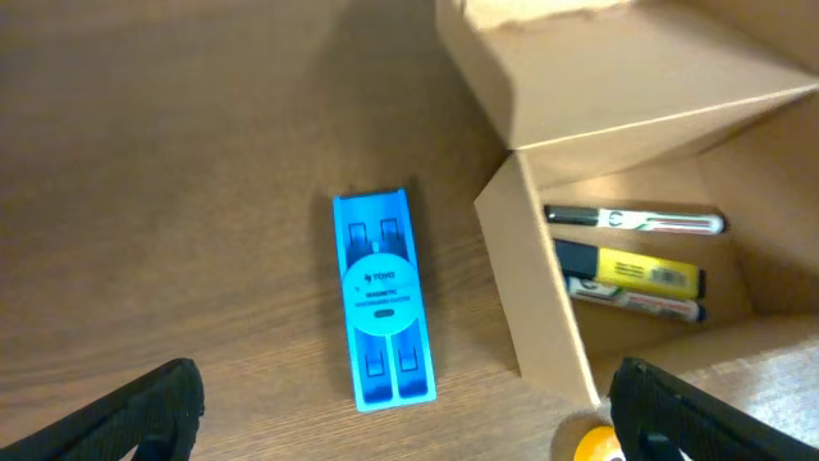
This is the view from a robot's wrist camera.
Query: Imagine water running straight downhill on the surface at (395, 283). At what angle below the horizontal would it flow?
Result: about 1 degree
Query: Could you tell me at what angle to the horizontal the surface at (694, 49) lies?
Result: about 30 degrees
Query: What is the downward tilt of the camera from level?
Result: about 78 degrees
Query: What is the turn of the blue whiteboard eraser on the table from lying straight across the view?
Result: about 82 degrees
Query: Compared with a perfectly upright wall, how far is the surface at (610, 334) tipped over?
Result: about 90 degrees
